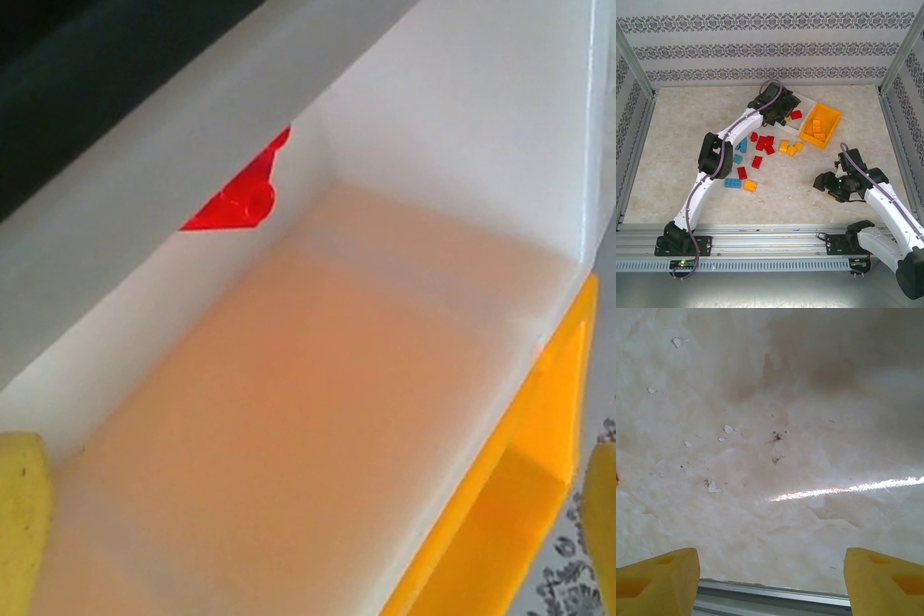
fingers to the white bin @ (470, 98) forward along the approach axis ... 88 mm
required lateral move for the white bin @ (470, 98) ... right
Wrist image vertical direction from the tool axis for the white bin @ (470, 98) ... up
